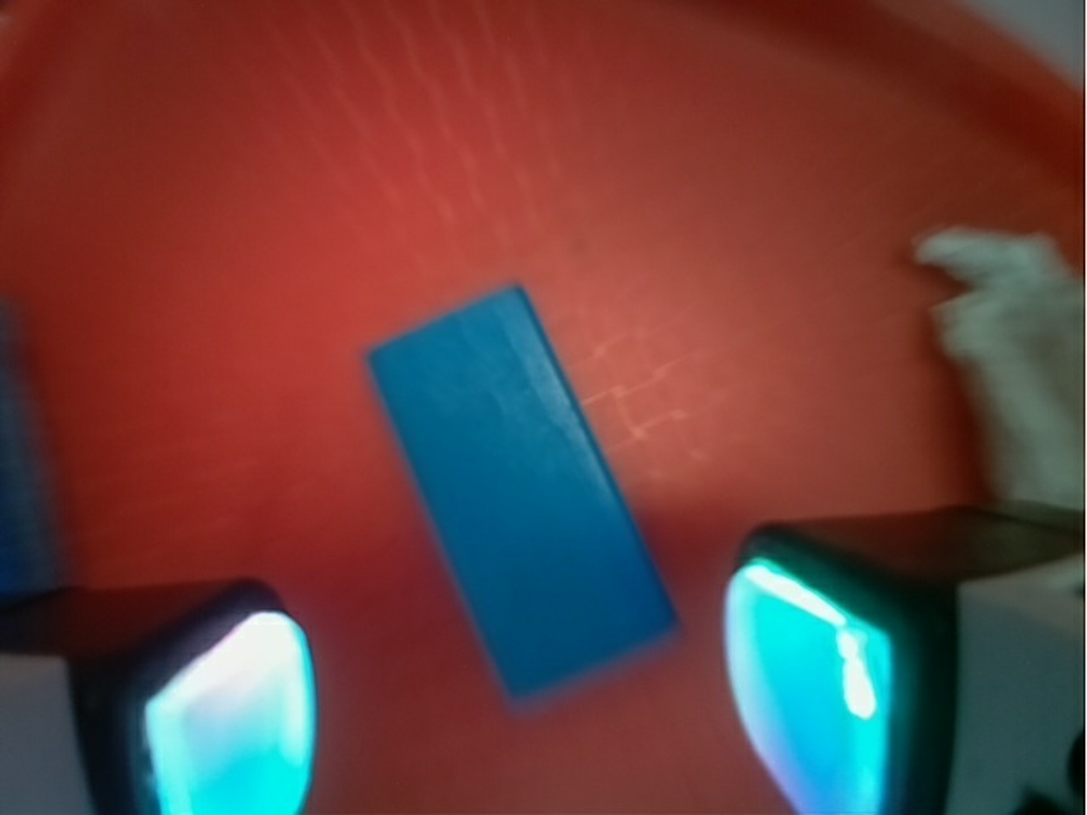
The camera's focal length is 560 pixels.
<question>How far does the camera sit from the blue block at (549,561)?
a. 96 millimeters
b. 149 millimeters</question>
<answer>a. 96 millimeters</answer>
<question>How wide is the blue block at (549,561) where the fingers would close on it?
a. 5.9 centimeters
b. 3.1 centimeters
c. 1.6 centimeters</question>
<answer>b. 3.1 centimeters</answer>
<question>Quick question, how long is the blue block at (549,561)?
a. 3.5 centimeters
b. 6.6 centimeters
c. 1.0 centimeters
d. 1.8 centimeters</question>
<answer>b. 6.6 centimeters</answer>
